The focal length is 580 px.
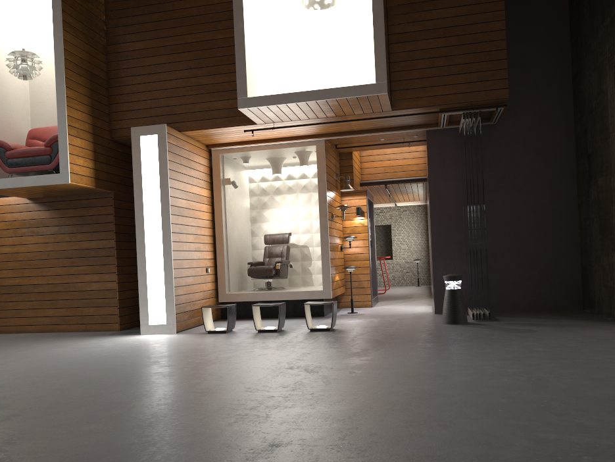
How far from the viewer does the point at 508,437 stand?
306 centimetres

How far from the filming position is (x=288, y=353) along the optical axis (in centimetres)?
621

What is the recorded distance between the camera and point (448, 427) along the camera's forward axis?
328cm

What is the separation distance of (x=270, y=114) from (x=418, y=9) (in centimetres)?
257

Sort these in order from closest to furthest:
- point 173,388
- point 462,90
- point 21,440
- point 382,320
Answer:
1. point 21,440
2. point 173,388
3. point 462,90
4. point 382,320

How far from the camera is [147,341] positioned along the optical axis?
303 inches

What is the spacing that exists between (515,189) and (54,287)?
762 cm

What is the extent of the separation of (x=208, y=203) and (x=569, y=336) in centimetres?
610

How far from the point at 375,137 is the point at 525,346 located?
5.23m

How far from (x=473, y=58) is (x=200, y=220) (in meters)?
4.86

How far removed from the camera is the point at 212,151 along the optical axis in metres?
10.3

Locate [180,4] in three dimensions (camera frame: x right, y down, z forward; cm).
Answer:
(-196, -348, 917)

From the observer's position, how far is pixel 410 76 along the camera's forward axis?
8.41 metres

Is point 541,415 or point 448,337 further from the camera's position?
point 448,337

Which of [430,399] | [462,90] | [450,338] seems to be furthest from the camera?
[462,90]

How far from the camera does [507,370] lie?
15.8 ft

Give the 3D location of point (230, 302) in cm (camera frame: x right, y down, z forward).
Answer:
(-138, 128, 1034)

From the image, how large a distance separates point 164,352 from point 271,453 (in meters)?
4.01

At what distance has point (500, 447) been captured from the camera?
2908mm

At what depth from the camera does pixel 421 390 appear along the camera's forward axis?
421 cm

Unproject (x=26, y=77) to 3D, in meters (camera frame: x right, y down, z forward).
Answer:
(-4.16, -2.26, 8.70)

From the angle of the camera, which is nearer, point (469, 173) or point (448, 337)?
point (448, 337)

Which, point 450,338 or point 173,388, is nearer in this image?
point 173,388
